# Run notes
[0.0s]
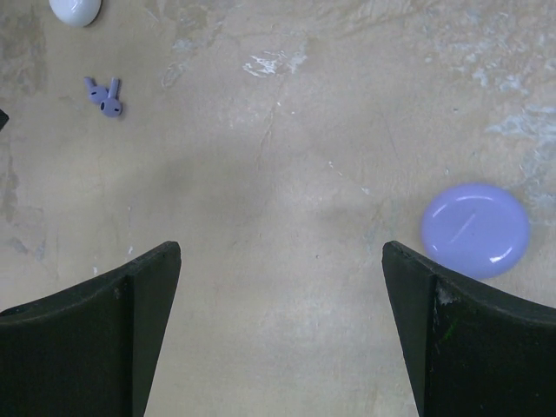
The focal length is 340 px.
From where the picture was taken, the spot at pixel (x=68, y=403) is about 7.5 cm away.
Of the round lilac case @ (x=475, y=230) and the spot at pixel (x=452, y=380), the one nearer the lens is the spot at pixel (x=452, y=380).
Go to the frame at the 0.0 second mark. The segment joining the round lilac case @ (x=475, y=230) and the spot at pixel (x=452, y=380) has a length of 9.6 cm.
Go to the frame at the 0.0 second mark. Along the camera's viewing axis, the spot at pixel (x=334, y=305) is 22.1 cm out.
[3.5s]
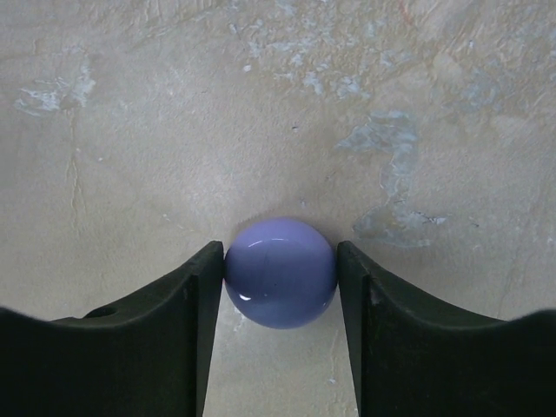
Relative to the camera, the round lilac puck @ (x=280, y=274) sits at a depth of 13.6 cm.
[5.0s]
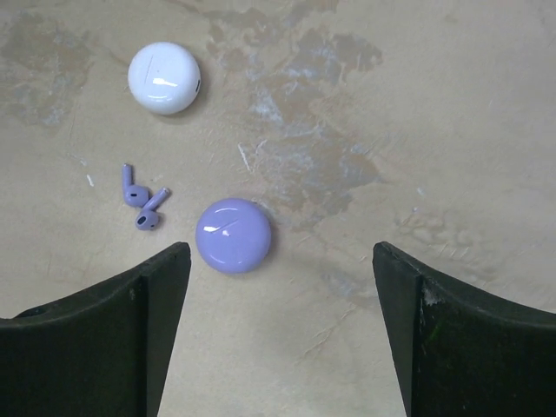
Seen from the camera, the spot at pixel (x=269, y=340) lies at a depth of 23.1 cm.
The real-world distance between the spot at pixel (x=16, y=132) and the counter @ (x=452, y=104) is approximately 31.9 cm.
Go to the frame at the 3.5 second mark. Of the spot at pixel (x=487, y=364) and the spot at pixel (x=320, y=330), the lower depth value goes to the spot at pixel (x=487, y=364).
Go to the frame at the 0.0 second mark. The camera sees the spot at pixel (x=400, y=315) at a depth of 12.9 cm.
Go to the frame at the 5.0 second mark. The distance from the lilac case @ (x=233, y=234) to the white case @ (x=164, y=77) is 11.5 cm.
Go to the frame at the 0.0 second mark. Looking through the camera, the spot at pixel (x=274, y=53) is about 22.2 cm away.
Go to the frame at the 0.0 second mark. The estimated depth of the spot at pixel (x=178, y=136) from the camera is 26.2 cm.
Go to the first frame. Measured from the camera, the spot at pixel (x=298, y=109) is 21.9 cm away.
